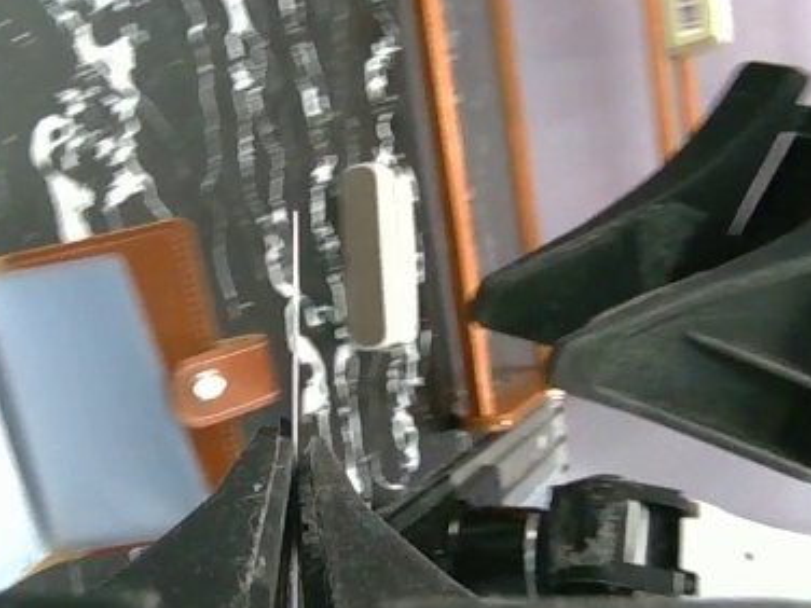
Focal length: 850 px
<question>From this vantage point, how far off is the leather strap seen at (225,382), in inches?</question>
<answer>I'd estimate 10in.</answer>
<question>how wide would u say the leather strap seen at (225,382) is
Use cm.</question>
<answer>Roughly 2cm.</answer>
